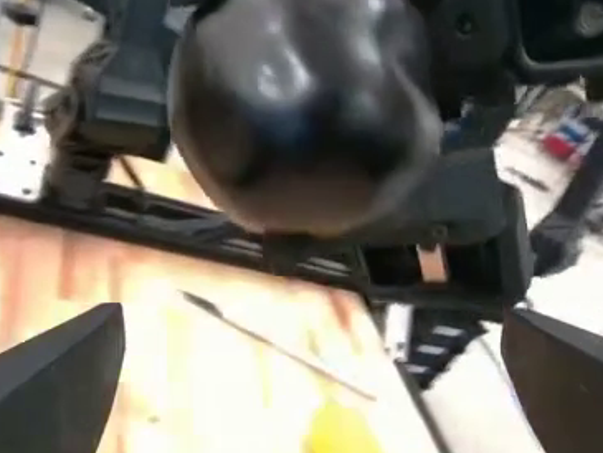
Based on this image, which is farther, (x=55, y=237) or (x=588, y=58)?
(x=55, y=237)

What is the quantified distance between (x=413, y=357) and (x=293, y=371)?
329 mm

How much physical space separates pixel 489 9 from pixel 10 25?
3.607 feet

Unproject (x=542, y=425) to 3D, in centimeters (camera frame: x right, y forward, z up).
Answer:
(4.3, 9.8, -3.6)

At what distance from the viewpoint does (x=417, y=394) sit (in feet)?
1.910

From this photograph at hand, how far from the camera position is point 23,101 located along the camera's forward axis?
58.5 cm

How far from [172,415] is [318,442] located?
0.387 ft

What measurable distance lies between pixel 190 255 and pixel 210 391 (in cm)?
17.4

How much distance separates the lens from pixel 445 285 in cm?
19.7

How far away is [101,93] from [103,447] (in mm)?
269

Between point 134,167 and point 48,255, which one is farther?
point 134,167

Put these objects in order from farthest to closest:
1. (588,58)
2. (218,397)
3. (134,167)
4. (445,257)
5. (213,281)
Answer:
(134,167) > (213,281) > (218,397) > (445,257) > (588,58)

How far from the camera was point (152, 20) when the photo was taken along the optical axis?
0.431 m

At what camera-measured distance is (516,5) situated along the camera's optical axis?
5.94 inches

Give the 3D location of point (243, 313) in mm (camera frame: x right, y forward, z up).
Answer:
(-60, 542, -88)

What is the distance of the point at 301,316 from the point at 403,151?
1.610ft

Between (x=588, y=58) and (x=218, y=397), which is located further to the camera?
(x=218, y=397)

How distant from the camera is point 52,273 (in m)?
0.451

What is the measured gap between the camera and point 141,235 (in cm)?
53.8

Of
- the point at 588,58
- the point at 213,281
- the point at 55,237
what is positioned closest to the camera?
the point at 588,58

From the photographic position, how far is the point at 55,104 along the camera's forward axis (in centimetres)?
45.4

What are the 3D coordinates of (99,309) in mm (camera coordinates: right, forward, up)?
(-39, 100, -16)

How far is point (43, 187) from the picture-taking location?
0.493 m
